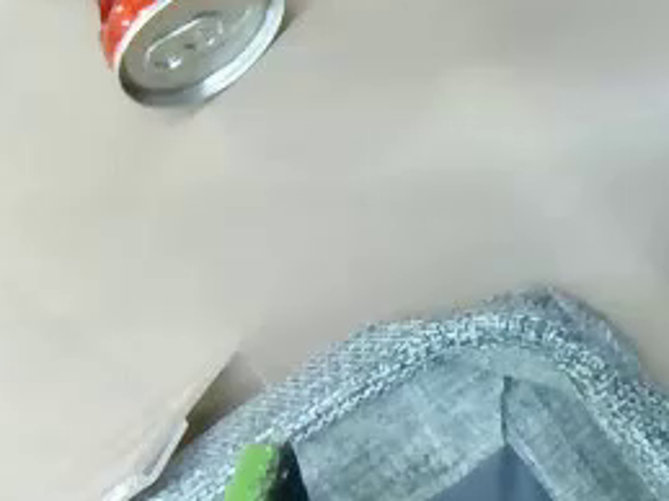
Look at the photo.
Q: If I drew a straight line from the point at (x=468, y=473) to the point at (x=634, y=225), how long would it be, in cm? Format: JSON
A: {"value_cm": 7.9}
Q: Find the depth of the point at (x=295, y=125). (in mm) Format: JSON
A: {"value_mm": 270}
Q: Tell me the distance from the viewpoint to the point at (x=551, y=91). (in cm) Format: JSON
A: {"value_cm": 24.4}
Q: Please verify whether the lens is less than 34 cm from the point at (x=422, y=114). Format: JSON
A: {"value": true}
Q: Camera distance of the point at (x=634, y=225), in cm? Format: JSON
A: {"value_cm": 23.6}
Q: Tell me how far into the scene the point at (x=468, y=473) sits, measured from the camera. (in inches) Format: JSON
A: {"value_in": 9.6}
